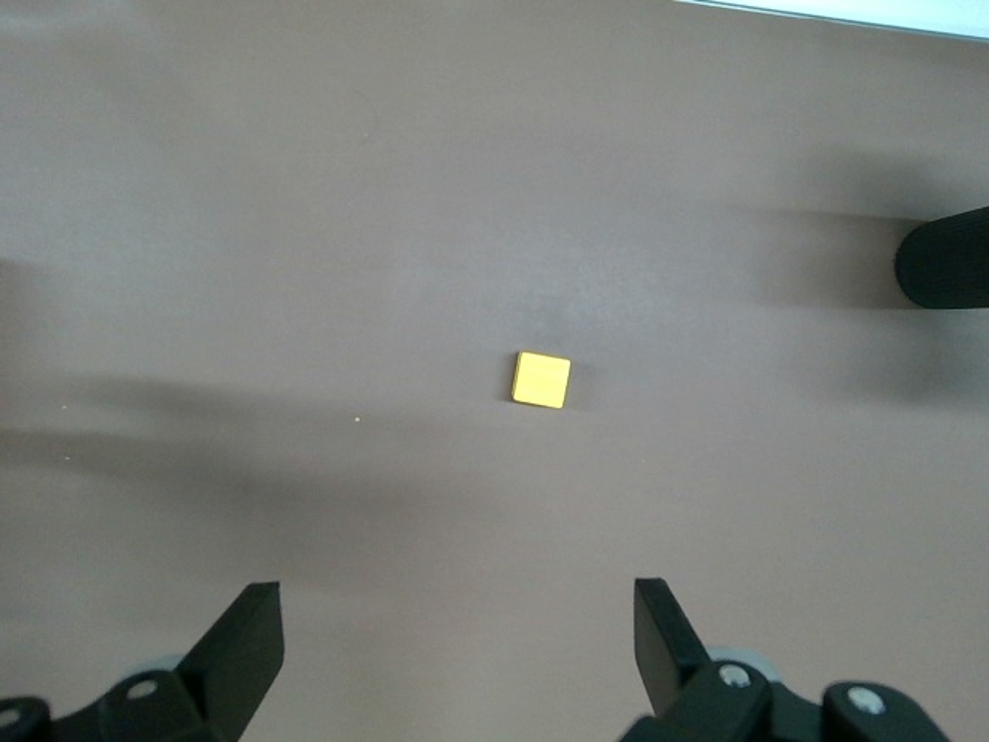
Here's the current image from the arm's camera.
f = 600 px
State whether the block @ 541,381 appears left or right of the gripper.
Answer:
right
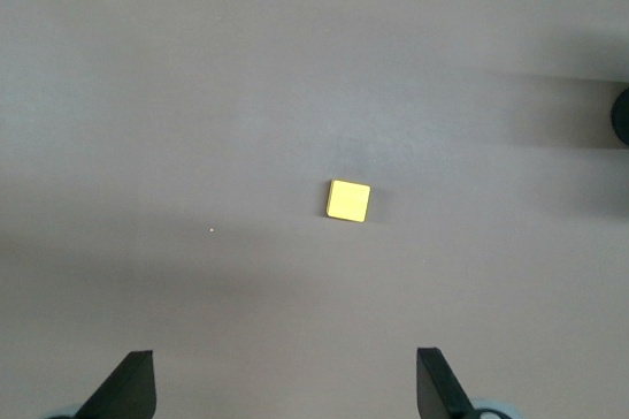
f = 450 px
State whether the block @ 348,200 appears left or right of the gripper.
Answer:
right
